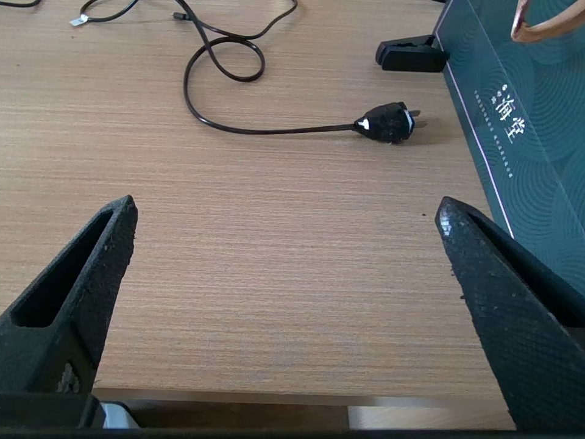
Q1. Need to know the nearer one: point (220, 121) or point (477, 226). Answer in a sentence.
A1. In this photo, of point (220, 121) and point (477, 226), the one closer to the camera is point (477, 226).

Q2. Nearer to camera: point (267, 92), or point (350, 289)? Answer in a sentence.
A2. Out of point (267, 92) and point (350, 289), closest to the camera is point (350, 289).

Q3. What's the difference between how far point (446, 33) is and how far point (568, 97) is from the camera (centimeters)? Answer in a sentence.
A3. The additional distance from the camera to point (446, 33), beyond point (568, 97), is 14.5 cm.

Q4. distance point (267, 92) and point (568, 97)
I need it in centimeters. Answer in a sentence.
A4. The direct distance between point (267, 92) and point (568, 97) works out to 23.5 cm.

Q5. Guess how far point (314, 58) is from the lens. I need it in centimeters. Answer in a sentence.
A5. The camera is separated from point (314, 58) by 41.3 cm.

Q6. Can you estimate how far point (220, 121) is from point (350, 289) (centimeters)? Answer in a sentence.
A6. The segment joining point (350, 289) and point (220, 121) has a length of 18.7 cm.

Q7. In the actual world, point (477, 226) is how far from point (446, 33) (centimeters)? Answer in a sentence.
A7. In the real scene, point (477, 226) and point (446, 33) are separated by 38.4 cm, point to point.

